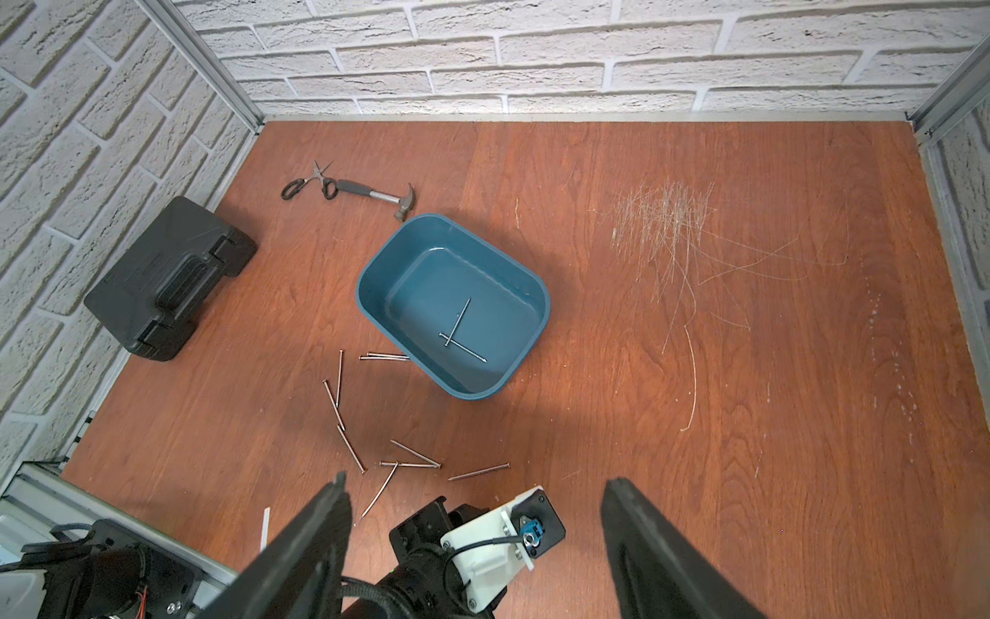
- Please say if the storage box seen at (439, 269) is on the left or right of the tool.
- Left
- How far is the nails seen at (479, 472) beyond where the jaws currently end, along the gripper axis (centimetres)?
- About 22 cm
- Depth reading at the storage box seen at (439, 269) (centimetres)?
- About 52 cm
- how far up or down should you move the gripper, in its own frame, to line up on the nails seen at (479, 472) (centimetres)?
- Down: 25 cm
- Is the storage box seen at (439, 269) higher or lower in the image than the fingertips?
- Higher
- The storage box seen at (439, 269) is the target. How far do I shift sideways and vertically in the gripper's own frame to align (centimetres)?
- Left: 6 cm, down: 10 cm
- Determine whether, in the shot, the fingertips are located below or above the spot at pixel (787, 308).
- Below
